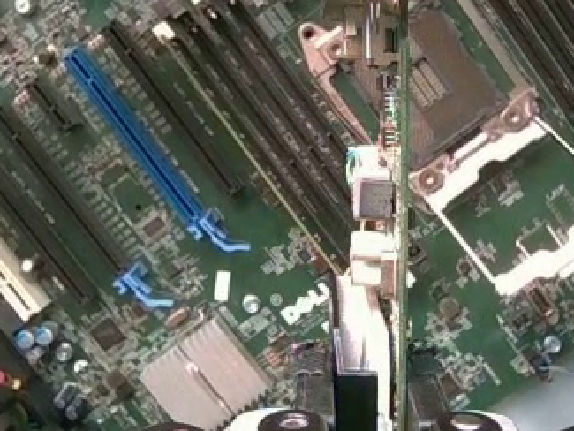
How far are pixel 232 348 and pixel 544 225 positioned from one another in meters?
0.15

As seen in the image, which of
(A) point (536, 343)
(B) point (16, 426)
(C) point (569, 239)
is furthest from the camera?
(A) point (536, 343)

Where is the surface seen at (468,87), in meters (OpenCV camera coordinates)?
(0.081, -0.057, 0.301)

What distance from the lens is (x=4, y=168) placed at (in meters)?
0.31

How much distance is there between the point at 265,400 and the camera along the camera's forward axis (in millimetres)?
326

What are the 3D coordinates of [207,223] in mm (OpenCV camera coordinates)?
(-34, 3, 306)

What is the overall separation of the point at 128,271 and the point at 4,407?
0.241 ft

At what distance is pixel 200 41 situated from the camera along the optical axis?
297 mm

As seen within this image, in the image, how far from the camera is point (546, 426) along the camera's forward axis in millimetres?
349

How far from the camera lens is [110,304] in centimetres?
32.3

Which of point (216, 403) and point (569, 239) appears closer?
point (569, 239)

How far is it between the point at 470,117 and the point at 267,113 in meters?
0.09

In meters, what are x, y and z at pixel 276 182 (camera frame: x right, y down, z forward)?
(-0.004, -0.015, 0.310)

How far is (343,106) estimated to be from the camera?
0.30 m

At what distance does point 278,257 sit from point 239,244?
0.062 feet

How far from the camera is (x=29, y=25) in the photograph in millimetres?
304

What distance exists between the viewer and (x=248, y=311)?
0.32m

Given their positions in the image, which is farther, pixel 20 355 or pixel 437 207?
pixel 20 355

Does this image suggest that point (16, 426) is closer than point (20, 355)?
Yes

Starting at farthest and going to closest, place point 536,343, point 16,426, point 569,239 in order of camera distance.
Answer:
point 536,343 → point 16,426 → point 569,239

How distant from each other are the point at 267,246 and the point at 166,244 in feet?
0.15

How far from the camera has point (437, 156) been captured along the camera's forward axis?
30.5 centimetres

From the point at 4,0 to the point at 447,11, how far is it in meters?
0.19
